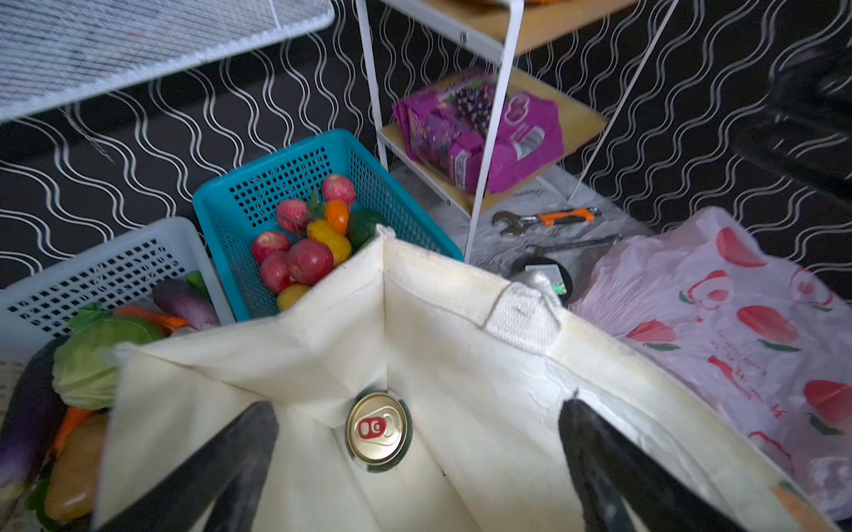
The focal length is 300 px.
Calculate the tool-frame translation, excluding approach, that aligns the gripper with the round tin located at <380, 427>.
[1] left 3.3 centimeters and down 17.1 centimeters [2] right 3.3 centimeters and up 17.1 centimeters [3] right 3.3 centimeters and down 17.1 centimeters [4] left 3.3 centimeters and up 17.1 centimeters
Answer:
1
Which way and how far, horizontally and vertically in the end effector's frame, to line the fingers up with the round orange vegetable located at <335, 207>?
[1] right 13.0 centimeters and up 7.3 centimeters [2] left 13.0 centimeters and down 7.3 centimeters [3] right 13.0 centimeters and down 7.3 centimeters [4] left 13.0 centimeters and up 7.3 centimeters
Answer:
2
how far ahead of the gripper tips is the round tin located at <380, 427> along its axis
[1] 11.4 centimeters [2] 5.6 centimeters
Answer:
1
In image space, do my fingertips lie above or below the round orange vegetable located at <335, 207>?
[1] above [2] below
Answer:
2
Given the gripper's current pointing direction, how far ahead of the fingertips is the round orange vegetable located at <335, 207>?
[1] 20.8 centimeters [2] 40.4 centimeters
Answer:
2
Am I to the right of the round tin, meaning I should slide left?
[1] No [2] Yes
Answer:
2
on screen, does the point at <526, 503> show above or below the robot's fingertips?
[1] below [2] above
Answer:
1
